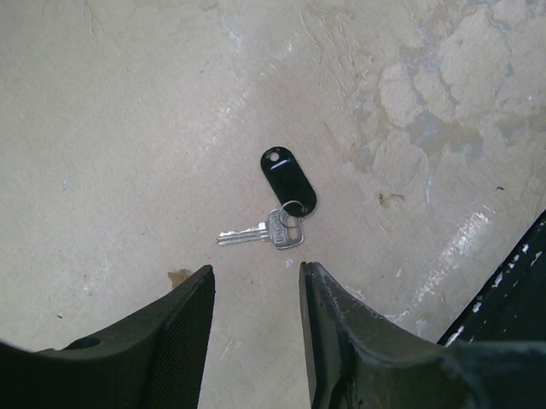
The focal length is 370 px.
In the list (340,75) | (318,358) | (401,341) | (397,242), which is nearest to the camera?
(401,341)

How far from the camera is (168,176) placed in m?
0.238

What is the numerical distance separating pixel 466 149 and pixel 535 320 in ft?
0.359

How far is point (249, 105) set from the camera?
24.3 cm

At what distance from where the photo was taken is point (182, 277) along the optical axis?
22.5cm

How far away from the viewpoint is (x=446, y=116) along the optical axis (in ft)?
0.768

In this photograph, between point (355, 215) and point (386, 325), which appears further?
point (355, 215)

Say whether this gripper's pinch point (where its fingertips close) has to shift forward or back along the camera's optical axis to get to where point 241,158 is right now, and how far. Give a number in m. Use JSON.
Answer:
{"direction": "forward", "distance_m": 0.089}

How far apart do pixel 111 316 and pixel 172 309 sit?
0.156 metres

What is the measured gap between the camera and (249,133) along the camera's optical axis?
0.787 feet

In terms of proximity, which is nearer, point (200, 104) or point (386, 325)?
point (386, 325)

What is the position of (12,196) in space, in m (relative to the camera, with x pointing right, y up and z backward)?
(-0.171, 0.005, -0.242)

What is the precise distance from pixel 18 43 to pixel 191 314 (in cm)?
26.6

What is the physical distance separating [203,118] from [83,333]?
15.4cm

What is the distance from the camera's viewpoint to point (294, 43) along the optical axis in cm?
24.9

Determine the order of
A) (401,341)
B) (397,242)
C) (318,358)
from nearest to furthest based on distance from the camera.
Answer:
(401,341)
(318,358)
(397,242)

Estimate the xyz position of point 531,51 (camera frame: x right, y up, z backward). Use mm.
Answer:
(172, 102, -238)

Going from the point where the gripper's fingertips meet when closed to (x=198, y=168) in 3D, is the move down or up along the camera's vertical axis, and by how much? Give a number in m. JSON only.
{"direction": "up", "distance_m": 0.049}

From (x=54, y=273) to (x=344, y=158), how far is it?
19.7 centimetres

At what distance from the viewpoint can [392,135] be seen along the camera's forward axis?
0.234 meters

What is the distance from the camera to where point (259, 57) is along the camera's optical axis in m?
0.248

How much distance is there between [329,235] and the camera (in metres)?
0.226

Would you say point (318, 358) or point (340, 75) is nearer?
point (318, 358)

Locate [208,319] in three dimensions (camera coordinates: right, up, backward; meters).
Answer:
(-0.023, -0.040, -0.128)

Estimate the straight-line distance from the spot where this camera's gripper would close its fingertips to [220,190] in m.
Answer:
0.098

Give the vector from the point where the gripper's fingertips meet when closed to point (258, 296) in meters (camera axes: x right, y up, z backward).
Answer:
(-0.004, -0.031, -0.074)

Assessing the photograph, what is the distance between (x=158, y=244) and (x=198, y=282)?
0.123 metres
